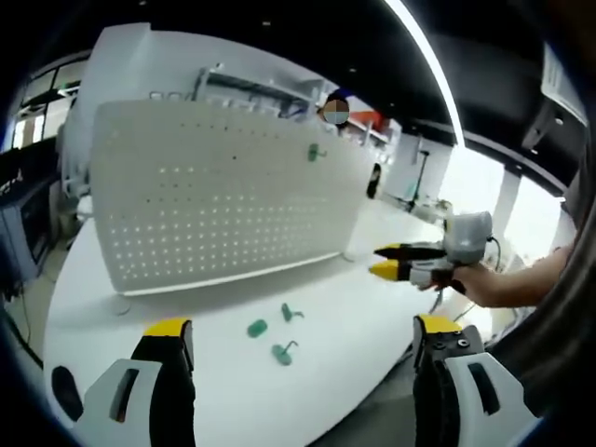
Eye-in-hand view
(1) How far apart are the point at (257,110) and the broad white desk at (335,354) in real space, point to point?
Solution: About 8.0 ft.
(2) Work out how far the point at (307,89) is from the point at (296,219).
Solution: About 9.7 ft.
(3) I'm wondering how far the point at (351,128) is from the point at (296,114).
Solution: About 3.8 ft.
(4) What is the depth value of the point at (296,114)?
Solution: About 9.5 ft.
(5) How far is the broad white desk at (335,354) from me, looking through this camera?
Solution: About 1.0 ft.
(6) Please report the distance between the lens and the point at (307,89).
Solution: About 8.4 ft.
